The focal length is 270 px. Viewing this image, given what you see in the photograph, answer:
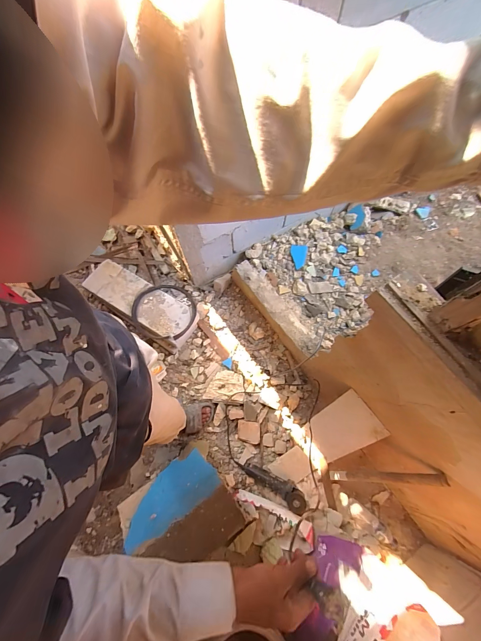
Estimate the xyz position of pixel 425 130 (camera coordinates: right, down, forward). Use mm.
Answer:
(98, -101, 144)

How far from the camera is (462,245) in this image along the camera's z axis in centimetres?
173.8

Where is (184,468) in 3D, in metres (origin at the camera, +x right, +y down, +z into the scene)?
(-0.248, 0.660, 1.218)

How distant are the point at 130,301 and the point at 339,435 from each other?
1.180 m

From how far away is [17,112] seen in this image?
157 millimetres

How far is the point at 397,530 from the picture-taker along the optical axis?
117.7 centimetres

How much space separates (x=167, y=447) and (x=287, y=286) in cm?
102.6

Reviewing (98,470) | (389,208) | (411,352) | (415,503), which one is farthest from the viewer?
(389,208)

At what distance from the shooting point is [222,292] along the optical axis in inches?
63.10

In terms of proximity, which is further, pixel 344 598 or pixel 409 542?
pixel 409 542

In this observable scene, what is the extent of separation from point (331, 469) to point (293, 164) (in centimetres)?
135.7

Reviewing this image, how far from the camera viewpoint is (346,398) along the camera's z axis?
103.8 cm

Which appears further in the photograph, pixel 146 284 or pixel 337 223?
pixel 337 223

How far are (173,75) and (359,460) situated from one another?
4.923 ft

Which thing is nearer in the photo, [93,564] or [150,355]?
[93,564]

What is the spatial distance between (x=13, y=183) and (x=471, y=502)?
113.0 centimetres

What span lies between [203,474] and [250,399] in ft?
1.276

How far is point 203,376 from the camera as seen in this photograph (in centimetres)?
142.3

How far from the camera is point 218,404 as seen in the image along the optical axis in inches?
52.80

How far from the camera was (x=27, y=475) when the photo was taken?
204 millimetres

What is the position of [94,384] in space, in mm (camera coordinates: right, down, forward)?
(-138, 61, 261)

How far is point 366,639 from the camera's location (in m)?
0.739

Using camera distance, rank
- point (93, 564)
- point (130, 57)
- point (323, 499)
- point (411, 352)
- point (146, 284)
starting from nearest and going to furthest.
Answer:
point (130, 57), point (93, 564), point (411, 352), point (323, 499), point (146, 284)
